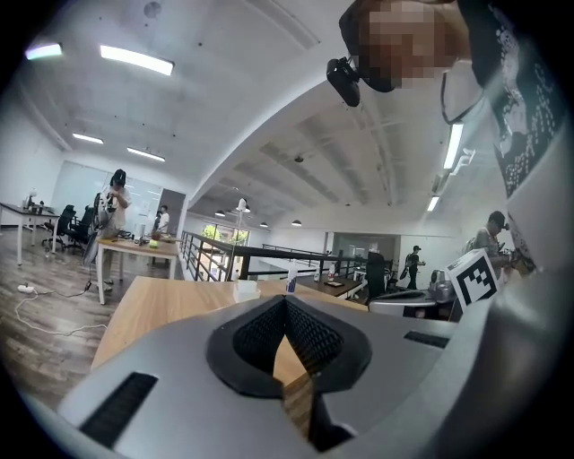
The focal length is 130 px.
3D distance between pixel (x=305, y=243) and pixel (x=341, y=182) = 3.0 meters
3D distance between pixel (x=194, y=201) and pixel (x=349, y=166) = 5.1 meters
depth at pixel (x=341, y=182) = 4.4 meters
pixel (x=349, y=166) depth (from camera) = 3.4 meters
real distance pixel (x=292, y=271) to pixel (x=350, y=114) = 2.6 meters
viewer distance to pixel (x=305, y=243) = 6.1 meters
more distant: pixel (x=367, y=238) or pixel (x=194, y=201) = pixel (x=367, y=238)
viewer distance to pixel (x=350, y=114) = 1.7 meters
